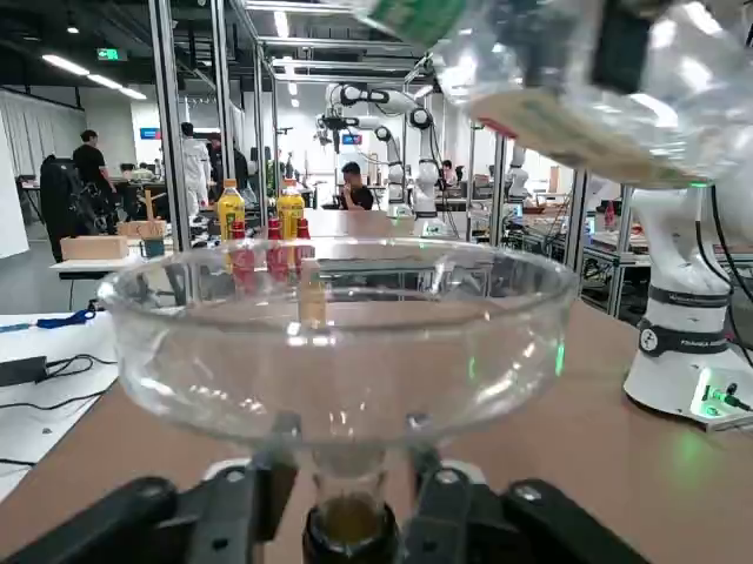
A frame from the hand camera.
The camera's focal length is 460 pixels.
**Question:** Vertically, in the gripper's view, how far is the funnel at column 341, row 376 from the jaws' center line in cm? A rough figure will do. Spell it out.
**Answer:** four centimetres up

